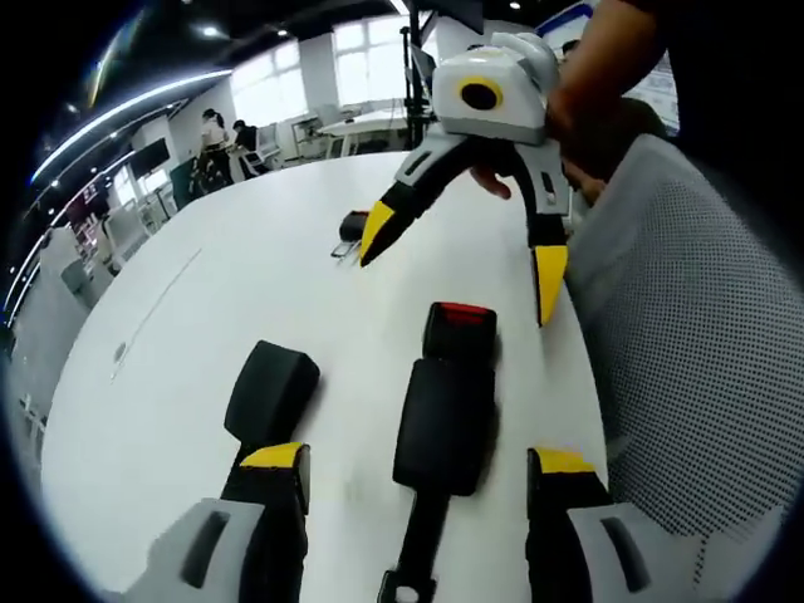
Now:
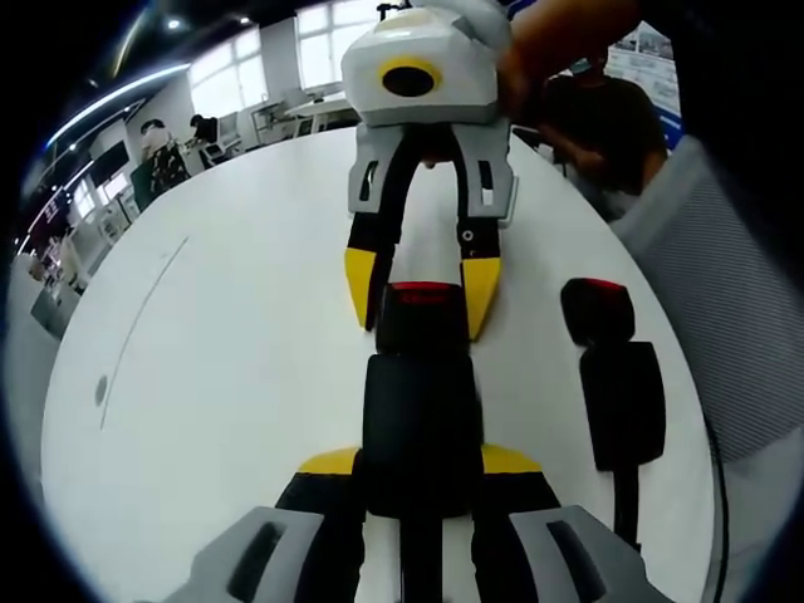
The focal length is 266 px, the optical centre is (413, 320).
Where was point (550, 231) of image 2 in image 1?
[470, 258]
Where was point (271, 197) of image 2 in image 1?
[265, 223]
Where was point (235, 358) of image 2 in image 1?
[204, 340]
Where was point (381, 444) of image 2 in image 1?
moved
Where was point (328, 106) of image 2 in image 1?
[361, 126]
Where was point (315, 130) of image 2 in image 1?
[347, 149]
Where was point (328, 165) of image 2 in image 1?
[317, 196]
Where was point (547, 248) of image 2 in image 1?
[454, 274]
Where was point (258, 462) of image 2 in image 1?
[194, 403]
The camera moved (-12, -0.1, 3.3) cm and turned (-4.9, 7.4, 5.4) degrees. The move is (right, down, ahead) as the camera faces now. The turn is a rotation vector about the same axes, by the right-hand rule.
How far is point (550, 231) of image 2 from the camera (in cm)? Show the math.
Same point in image 1: (470, 258)
Lens distortion: too large to triangulate
Depth ~ 23.0 cm
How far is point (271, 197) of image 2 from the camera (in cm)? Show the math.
Same point in image 1: (265, 223)
Lens distortion: too large to triangulate
Depth ~ 29.5 cm
